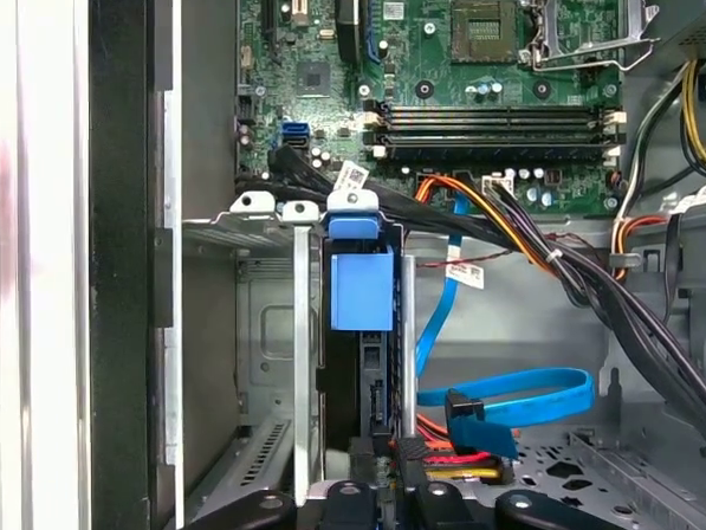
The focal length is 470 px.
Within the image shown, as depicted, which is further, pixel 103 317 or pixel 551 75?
pixel 551 75

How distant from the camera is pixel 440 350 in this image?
0.317 m

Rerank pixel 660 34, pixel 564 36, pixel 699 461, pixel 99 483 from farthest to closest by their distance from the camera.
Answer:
pixel 564 36 → pixel 660 34 → pixel 699 461 → pixel 99 483

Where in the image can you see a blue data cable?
(541,406)

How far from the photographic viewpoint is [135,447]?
0.144 m

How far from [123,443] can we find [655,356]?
20.6cm

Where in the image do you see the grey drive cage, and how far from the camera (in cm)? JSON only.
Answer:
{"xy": [264, 212], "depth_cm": 16.1}

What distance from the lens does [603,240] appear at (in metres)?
0.302

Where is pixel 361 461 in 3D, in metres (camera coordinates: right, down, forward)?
(0.003, 0.060, 0.141)

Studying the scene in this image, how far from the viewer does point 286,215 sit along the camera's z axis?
160 mm

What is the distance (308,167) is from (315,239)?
86 millimetres

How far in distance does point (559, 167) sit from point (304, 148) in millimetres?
163

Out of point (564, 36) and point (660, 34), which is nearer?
point (660, 34)

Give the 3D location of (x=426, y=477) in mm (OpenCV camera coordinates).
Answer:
(20, 58, 125)

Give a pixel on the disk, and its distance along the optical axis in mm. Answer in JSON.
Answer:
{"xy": [361, 344], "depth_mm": 164}

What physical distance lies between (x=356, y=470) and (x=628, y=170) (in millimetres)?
273

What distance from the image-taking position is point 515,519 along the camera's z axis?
0.332 ft

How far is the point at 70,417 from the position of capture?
1.060ft

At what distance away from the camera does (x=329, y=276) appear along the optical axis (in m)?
0.164

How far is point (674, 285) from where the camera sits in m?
0.231
